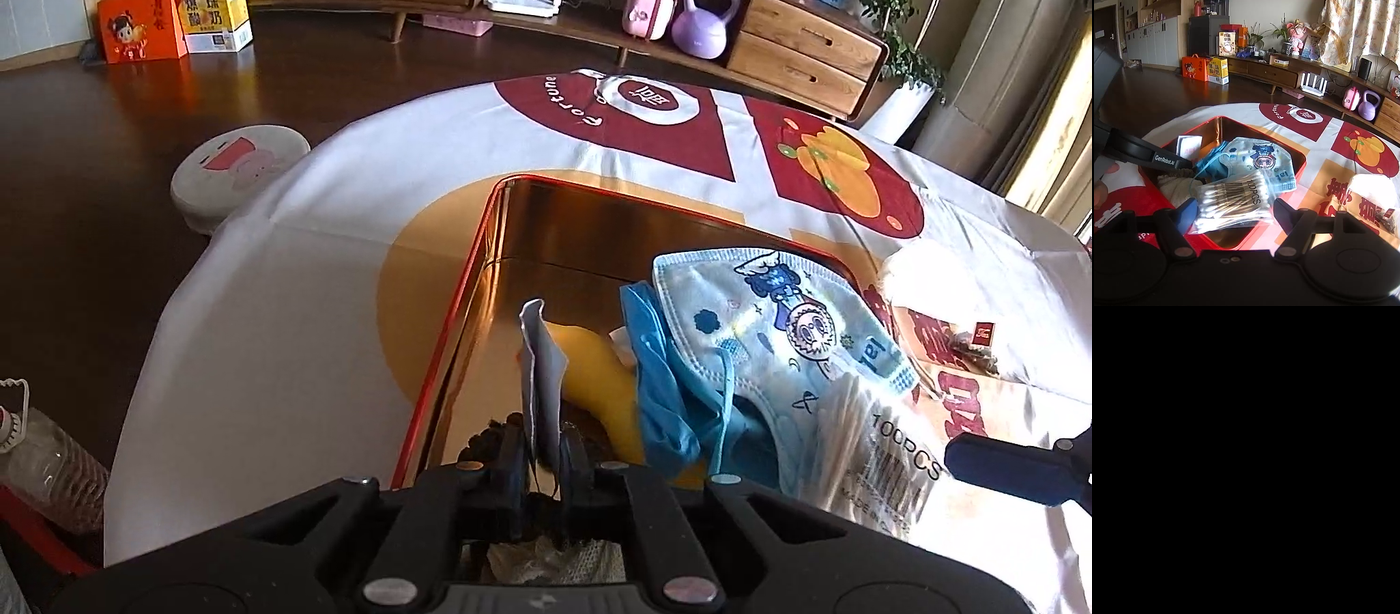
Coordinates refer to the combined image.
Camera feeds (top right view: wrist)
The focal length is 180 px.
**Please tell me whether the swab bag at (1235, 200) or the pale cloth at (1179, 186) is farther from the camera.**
the pale cloth

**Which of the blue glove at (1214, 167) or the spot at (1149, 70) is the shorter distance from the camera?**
the blue glove at (1214, 167)

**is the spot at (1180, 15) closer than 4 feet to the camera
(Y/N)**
N

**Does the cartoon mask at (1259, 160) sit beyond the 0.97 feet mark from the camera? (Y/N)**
N

